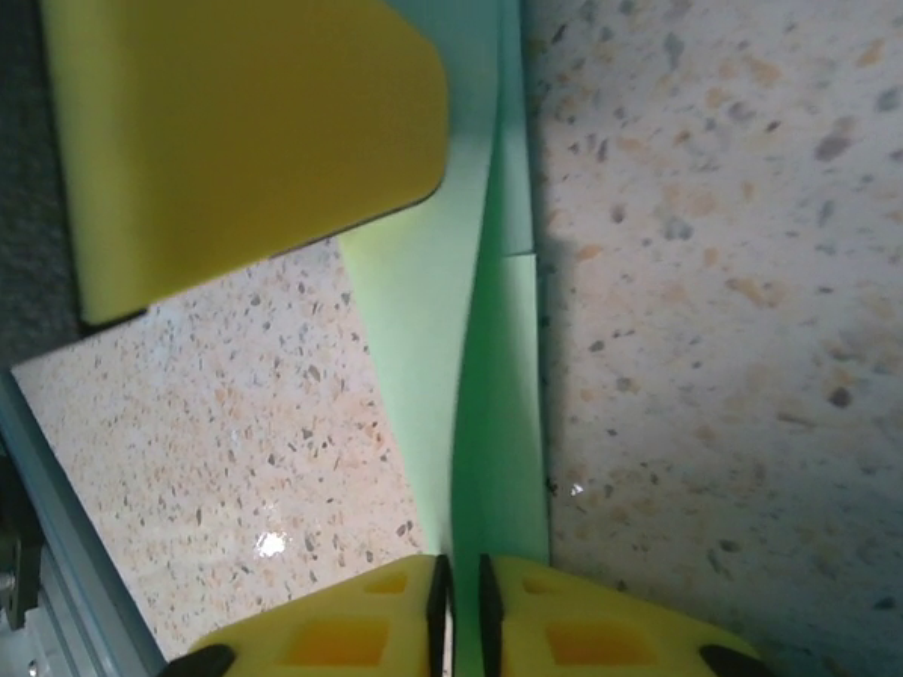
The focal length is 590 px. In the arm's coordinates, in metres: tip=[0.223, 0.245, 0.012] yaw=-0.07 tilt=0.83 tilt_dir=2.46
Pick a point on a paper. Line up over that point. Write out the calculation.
Paper: at (444, 271)
Going straight down, the gripper lands at: (486, 574)
Gap right in the image ≈ -0.009 m
Gap up in the image ≈ 0.051 m
Image right, in the arm's axes = (cos(yaw), sin(yaw)) = (cos(-0.07), sin(-0.07)) = (0.998, -0.070)
Image up, in the arm's axes = (-sin(yaw), cos(yaw)) = (0.070, 0.998)
Move = gap right · image right + gap up · image up = -0.009 · (0.998, -0.070) + 0.051 · (0.070, 0.998) = (-0.005, 0.052) m
Goal = tip + move = (0.223, 0.245) + (-0.005, 0.052) = (0.218, 0.297) m
Distance to move = √((-0.005)² + 0.052²) = 0.052 m
Lined up to begin with (within 0.02 m)? 0.052 ≥ 0.02, so no
